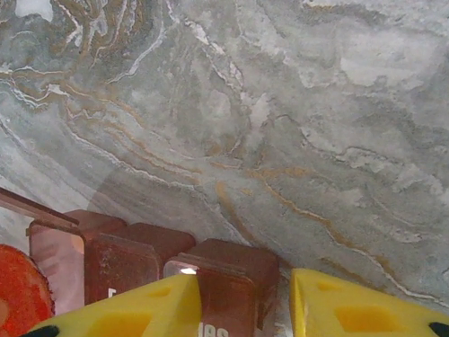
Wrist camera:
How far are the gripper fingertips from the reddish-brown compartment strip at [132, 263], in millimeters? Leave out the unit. 35
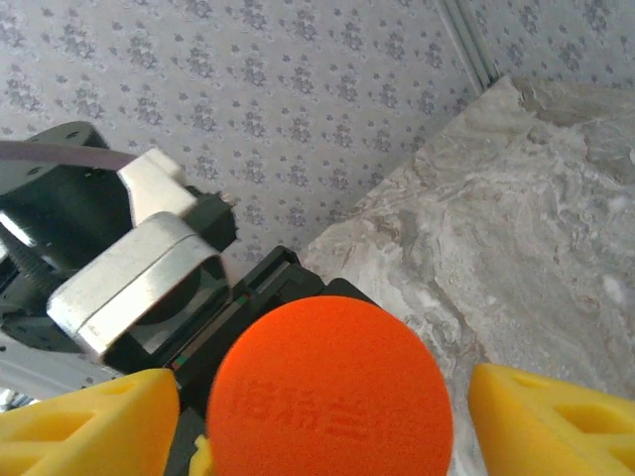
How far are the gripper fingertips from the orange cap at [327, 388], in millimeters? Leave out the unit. 23
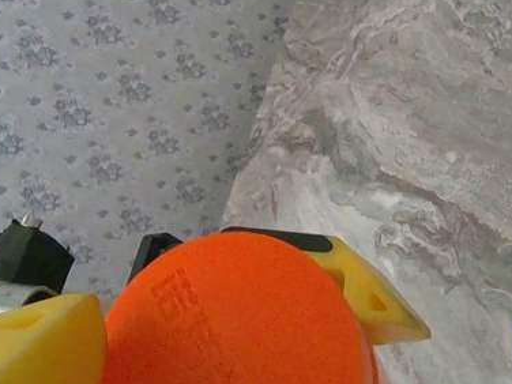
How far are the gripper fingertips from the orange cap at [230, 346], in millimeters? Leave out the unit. 16
